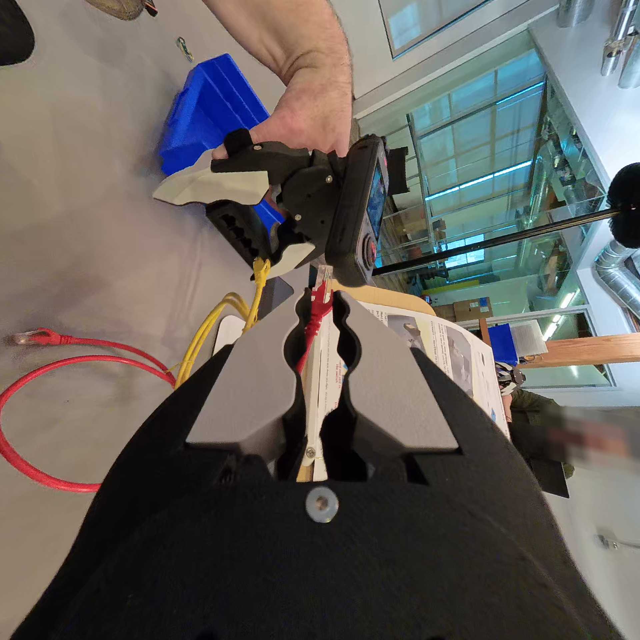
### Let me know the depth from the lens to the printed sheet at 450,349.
467 mm

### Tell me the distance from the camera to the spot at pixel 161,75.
434 mm

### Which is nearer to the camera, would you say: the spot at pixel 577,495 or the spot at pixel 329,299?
the spot at pixel 329,299

